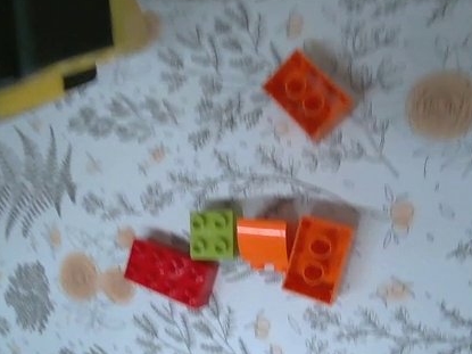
Asked to hand over the left-hand one of the two as seen in the picture, which would you give, the orange brick at (319, 257) or the red lego at (159, 268)? Answer: the red lego
To tow the orange brick at (319, 257) over to the red lego at (159, 268), which way should the robot drag it, right or left? Answer: left
